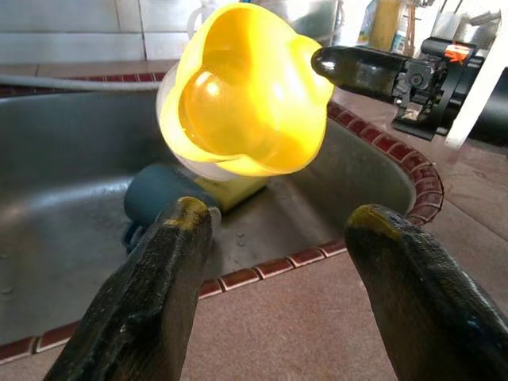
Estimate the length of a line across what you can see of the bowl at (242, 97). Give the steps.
Real size ≈ 11.3 cm
Opposite edges: (181, 56), (318, 149)
Size in pixels = √((318 − 181)² + (149 − 56)²) = 166 px
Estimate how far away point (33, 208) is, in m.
0.381
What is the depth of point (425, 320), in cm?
6.4
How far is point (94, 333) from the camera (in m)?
0.055
